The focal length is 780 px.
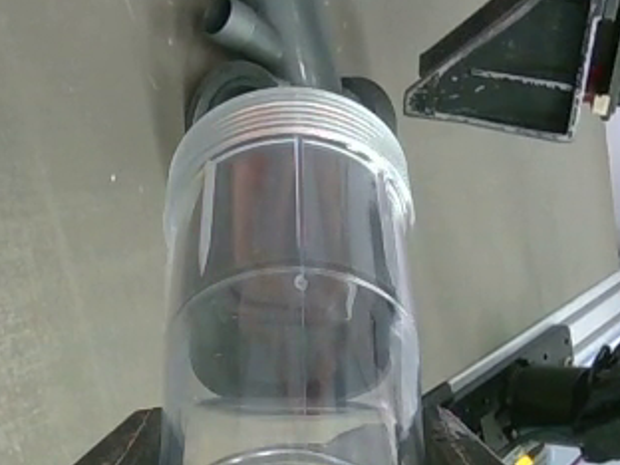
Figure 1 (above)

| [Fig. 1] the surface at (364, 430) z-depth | 11.9 cm |
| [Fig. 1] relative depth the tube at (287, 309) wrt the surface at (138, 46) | -25.6 cm |
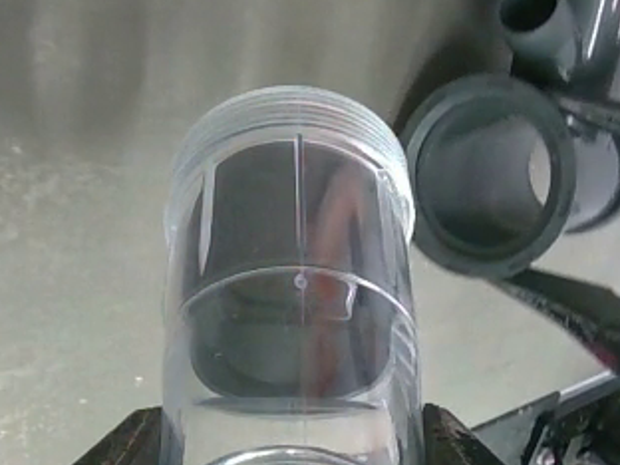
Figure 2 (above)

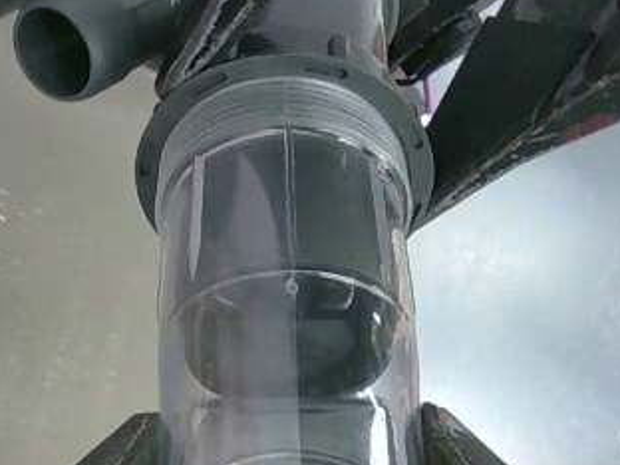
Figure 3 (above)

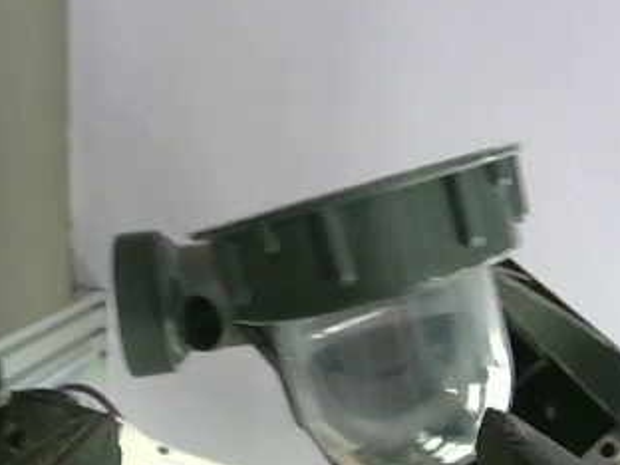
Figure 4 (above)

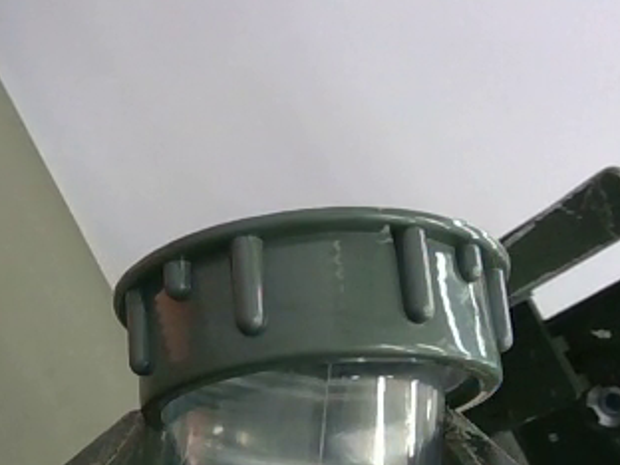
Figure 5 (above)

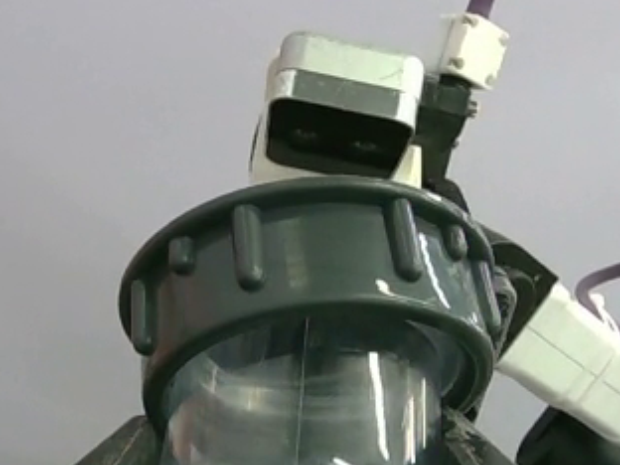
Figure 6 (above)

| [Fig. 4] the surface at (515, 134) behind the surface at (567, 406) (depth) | 43.7 cm |
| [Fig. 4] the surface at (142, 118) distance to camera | 79.9 cm |
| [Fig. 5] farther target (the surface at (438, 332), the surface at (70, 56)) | The surface at (70, 56) |
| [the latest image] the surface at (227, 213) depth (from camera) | 12.4 cm |
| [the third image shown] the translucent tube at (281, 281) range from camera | 13.5 cm |
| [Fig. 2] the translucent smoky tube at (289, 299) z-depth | 13.2 cm |
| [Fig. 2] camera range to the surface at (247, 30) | 23.8 cm |
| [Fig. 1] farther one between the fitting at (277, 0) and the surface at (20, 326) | The fitting at (277, 0) |
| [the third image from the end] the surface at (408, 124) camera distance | 75.0 cm |
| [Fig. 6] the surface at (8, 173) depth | 76.0 cm |
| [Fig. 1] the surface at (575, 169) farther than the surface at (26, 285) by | 39.3 cm |
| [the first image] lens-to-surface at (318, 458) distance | 11.3 cm |
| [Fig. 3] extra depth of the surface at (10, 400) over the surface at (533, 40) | 16.2 cm |
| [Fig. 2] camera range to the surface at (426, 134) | 28.8 cm |
